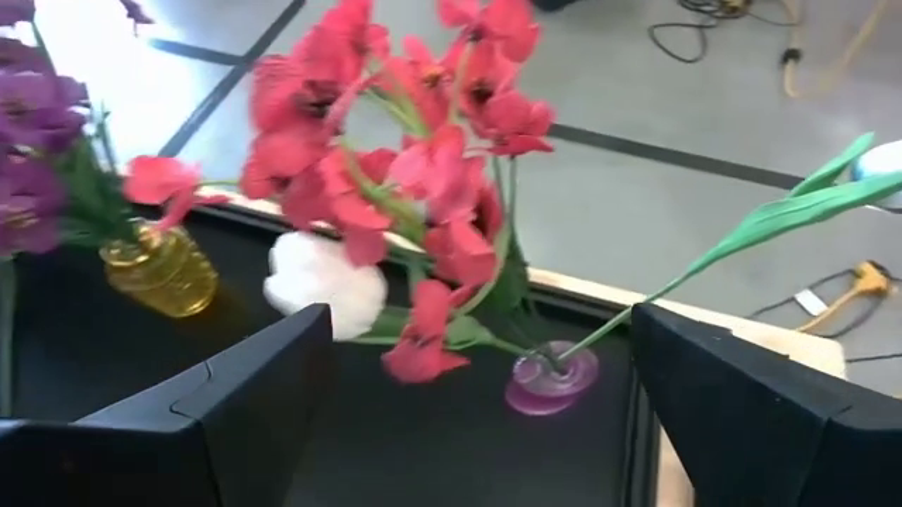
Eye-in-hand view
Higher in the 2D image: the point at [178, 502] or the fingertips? The fingertips
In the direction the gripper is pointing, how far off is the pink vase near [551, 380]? 221 mm
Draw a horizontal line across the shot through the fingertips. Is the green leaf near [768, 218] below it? No
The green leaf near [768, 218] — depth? 253 mm
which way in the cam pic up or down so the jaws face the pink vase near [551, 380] Down
